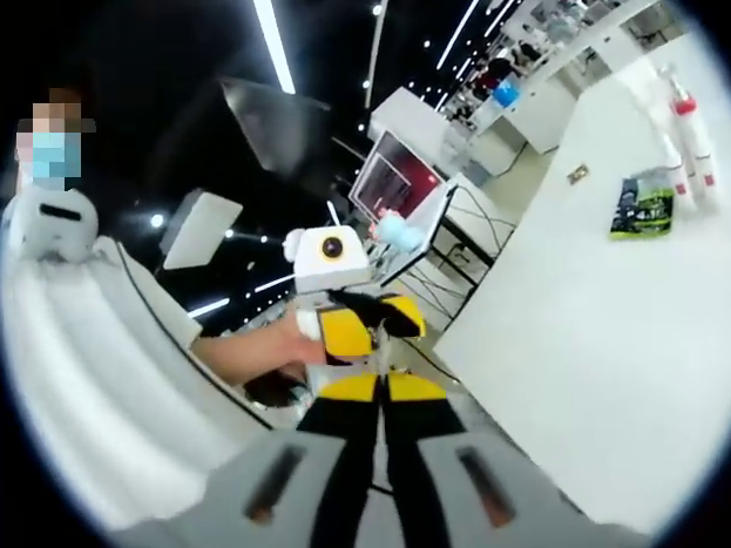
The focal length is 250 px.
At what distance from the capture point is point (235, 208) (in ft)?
8.502

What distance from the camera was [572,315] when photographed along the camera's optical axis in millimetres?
237

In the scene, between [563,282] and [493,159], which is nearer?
[563,282]

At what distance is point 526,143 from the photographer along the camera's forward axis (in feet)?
9.699

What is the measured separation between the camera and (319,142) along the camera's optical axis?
23.14 inches

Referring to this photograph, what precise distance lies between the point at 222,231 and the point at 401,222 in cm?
286.2

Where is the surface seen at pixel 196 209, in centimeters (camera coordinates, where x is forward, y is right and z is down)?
(196.3, -168.7, -61.5)

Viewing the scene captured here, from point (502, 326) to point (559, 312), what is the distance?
114 millimetres

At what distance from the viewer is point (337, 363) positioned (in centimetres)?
26.8

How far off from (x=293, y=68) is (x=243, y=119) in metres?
2.174

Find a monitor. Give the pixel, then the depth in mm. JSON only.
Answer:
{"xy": [397, 177], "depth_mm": 687}

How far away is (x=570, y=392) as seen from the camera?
0.173 metres

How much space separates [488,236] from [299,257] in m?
2.094

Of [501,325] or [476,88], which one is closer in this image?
[501,325]

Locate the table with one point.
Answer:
[596, 342]

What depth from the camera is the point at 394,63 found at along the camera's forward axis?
10.085 ft

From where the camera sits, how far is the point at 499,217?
195.2cm

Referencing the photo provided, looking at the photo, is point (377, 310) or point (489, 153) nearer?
point (377, 310)

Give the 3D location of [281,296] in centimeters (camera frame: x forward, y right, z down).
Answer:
(582.6, -208.7, 55.9)
